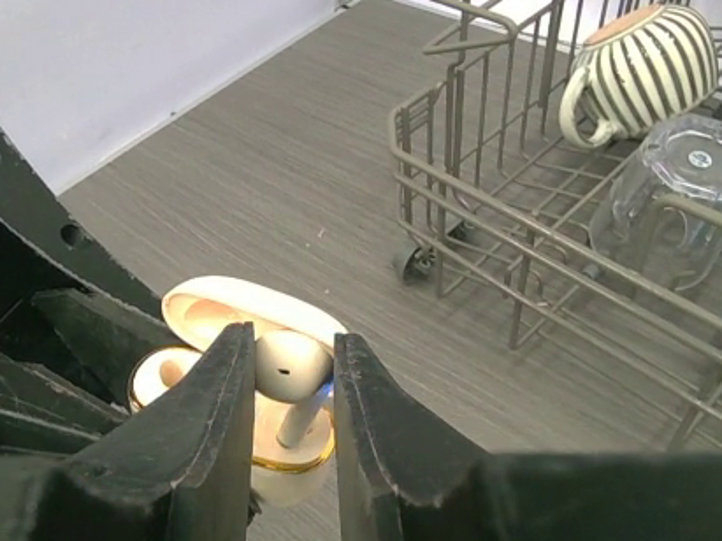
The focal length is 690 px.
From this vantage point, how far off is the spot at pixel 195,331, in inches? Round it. I'd estimate 7 inches.
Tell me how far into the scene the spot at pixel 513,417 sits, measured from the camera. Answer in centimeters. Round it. It's 46 centimeters away.
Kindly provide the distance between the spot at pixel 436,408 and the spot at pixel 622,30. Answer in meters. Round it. It comes to 0.31 meters.
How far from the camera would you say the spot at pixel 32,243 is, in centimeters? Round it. The spot at pixel 32,243 sits about 18 centimeters away.
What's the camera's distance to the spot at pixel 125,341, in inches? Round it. Estimated at 7 inches.
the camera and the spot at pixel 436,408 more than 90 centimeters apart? No
